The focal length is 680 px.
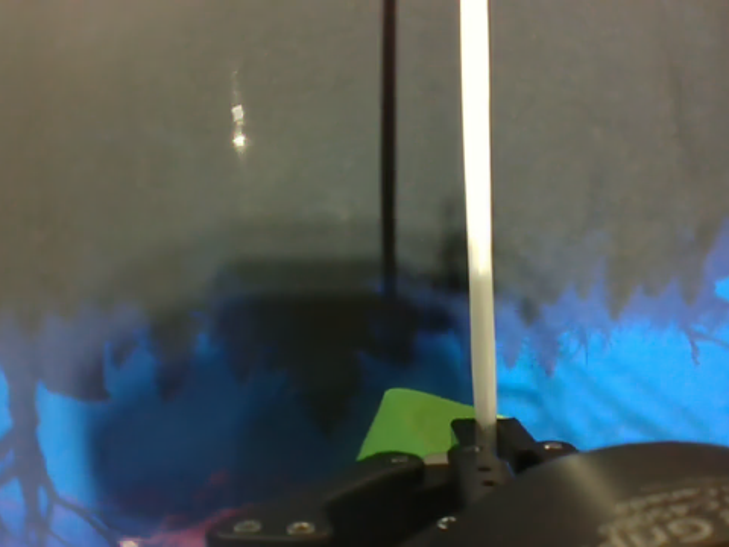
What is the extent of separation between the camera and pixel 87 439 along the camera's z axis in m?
0.36

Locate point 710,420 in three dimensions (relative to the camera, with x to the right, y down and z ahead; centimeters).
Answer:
(21.2, 9.0, 42.1)

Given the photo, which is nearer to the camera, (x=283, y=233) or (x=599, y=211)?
(x=283, y=233)

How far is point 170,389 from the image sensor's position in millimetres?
368

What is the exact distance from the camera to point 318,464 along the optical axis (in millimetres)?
385

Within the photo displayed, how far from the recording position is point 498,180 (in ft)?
1.25

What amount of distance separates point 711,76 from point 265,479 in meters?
0.34

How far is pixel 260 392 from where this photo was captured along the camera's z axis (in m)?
0.38

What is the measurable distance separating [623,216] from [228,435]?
255 mm

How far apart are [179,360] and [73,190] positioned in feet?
0.33

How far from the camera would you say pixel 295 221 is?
1.202ft

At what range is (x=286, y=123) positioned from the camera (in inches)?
14.14

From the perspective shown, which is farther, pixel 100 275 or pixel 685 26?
pixel 685 26

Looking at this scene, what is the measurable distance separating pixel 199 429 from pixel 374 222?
146 mm

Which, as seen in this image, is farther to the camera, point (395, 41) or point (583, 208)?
point (583, 208)

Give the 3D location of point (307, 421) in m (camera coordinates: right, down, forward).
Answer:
(-0.032, 0.082, 0.381)

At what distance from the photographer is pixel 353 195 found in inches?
14.52

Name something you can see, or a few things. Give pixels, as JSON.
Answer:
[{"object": "white stick", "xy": [476, 213]}]
